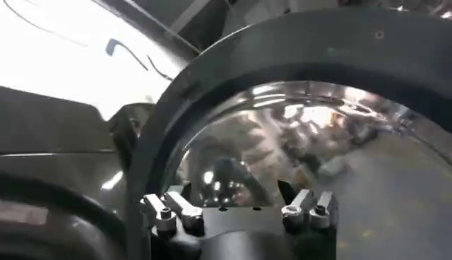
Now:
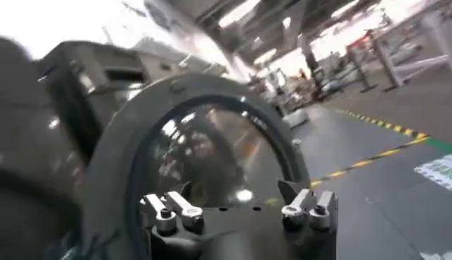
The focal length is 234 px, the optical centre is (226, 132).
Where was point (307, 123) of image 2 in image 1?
[347, 172]
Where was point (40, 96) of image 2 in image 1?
[109, 145]
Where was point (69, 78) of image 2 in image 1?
[128, 133]
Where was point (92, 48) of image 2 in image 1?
[145, 109]
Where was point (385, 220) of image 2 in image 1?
out of view
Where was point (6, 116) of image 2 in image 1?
[87, 160]
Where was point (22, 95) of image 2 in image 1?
[97, 144]
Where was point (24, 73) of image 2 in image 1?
[99, 129]
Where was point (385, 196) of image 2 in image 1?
out of view
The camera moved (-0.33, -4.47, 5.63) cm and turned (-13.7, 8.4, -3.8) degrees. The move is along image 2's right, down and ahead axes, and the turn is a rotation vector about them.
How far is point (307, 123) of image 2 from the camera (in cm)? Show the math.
In image 1: (347, 172)
Lens distortion: small
Corrected for the turn = (347, 172) rotated by (13.7, -8.4, 3.8) degrees = (304, 121)
Disparity in x = 304 - 307 = -3 px, too small to triangulate
Estimated depth ~ 491.9 cm
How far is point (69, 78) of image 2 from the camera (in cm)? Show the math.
In image 1: (128, 133)
Lens distortion: small
Corrected for the turn = (128, 133) rotated by (13.7, -8.4, 3.8) degrees = (83, 65)
Disparity in x = 83 - 69 = 14 px
Pixels from centre = 83 - 226 = -143 px
Depth = (focal length * move right - pixels from centre * move ahead) / disparity = (234 * (-0.33) - (-143) * 5.63) / 14 = (-77.22 - (-805.09)) / 14 = 727.87 / 14 = 52.0 cm
